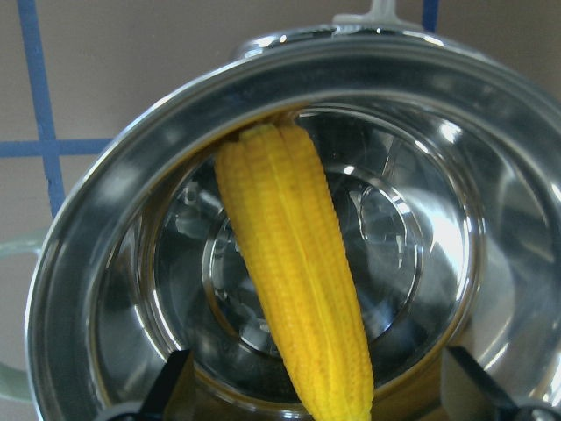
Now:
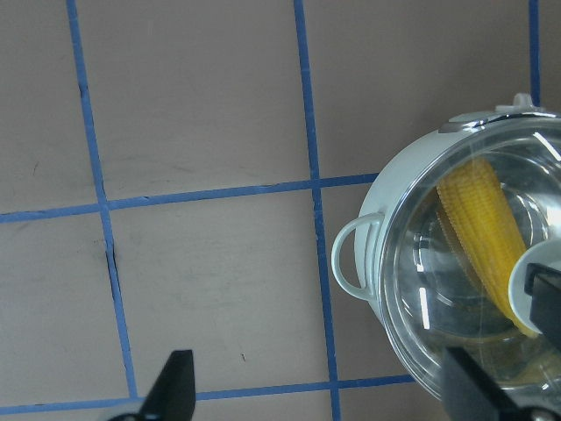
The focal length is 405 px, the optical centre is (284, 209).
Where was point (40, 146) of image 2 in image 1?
out of view
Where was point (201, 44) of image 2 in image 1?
out of view
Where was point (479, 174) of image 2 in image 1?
[288, 155]
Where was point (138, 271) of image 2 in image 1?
out of view
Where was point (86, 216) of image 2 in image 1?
out of view
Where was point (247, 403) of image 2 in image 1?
out of view
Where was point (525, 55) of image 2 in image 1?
out of view
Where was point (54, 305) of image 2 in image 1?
out of view
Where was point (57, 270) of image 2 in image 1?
out of view
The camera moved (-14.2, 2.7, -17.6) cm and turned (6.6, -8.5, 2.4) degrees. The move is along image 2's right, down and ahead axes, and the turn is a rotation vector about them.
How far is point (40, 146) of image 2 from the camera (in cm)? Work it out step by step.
In image 1: out of view, so can't triangulate
Depth by eye ≈ 45.0 cm
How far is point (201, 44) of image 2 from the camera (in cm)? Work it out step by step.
In image 1: out of view, so can't triangulate
Depth by eye ≈ 43.1 cm
